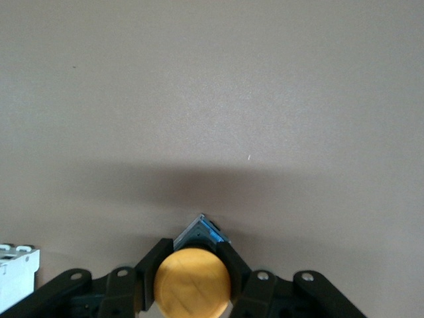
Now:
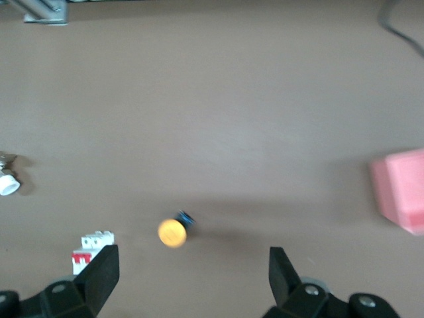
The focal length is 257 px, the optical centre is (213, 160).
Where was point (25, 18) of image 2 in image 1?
out of view
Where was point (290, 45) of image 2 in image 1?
out of view
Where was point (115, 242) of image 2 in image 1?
[42, 271]
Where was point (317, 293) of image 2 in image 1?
on the gripper
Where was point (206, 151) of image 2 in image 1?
[270, 80]
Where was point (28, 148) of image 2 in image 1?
out of view
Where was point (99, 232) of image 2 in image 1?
[6, 247]
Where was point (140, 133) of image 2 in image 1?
[117, 23]
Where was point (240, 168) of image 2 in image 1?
[345, 127]
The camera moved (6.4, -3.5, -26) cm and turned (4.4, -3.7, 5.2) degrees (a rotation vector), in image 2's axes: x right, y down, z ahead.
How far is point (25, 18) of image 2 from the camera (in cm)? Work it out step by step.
Match in image 1: out of view, so can't triangulate
Depth ~ 49.8 cm
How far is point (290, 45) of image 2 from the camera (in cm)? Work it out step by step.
Match in image 1: out of view, so can't triangulate
Depth ~ 44.7 cm
